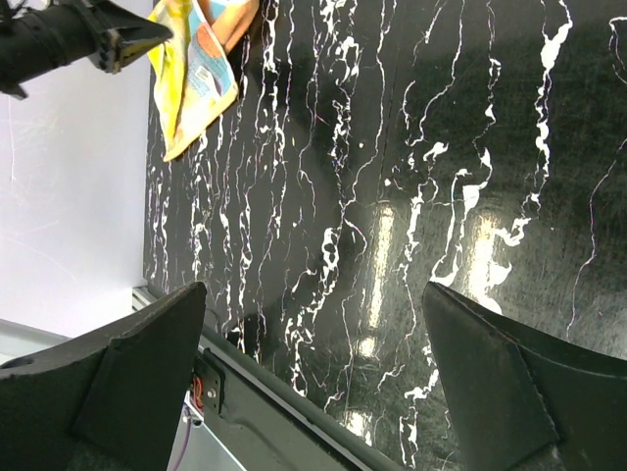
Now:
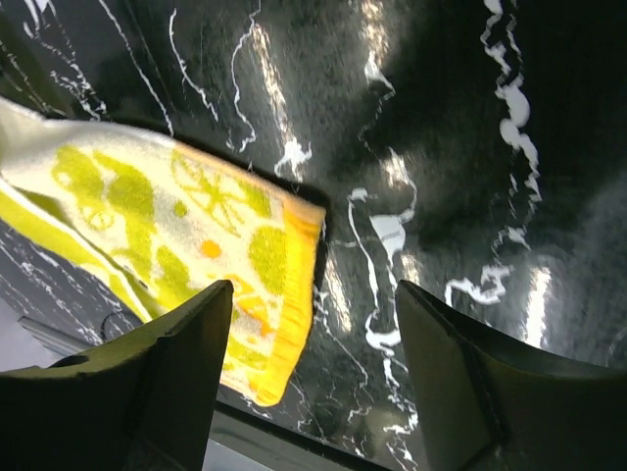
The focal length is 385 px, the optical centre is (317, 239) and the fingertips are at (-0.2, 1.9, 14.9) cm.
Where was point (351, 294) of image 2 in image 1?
[433, 242]
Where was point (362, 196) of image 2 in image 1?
[464, 173]
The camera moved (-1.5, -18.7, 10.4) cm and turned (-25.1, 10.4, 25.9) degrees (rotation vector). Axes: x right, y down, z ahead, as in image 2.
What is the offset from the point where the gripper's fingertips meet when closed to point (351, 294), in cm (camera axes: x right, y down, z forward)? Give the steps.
Same point in image 1: (433, 242)
Lens distortion: small
Without the rotation = (433, 242) rotated by (25.1, -10.4, -25.9) degrees = (319, 29)
Parallax in y = 29 - 294 = -265 px
Pixels from centre = 29 - 239 = -210 px
Depth = (focal length * move down - pixels from centre * move ahead) / parallax = (385 * (-18.7) - (-210) * 10.4) / (-265) = (-7199.5 - (-2184)) / (-265) = -5015.5 / (-265) = 18.9 cm
Right of the camera = (x - centre x) * depth / focal length = (351 - 317) * 18.9 / 385 = 1.7 cm
Down from the camera = (y - centre y) * depth / focal length = (294 - 239) * 18.9 / 385 = 2.7 cm
From the fingertips = (right, down, depth) - fingertips = (1.7, 2.7, 18.9) - (-0.2, 1.9, 14.9) = (1.9, 0.8, 4.0) cm
Between the fingers? no
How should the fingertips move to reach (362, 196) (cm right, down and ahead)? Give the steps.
Same point in image 1: (464, 173)
Lens distortion: small
Without the rotation = (464, 173) rotated by (25.1, -10.4, -25.9) degrees = (321, -72)
Parallax in y = -72 - 196 = -268 px
Pixels from centre = -72 - 239 = -311 px
Depth = (focal length * move down - pixels from centre * move ahead) / parallax = (385 * (-18.7) - (-311) * 10.4) / (-268) = (-7199.5 - (-3234.4)) / (-268) = -3965.1 / (-268) = 14.8 cm
Right of the camera = (x - centre x) * depth / focal length = (362 - 317) * 14.8 / 385 = 1.7 cm
Down from the camera = (y - centre y) * depth / focal length = (196 - 239) * 14.8 / 385 = -1.7 cm
From the fingertips = (right, down, depth) - fingertips = (1.7, -1.7, 14.8) - (-0.2, 1.9, 14.9) = (1.9, -3.6, -0.1) cm
Between the fingers? no
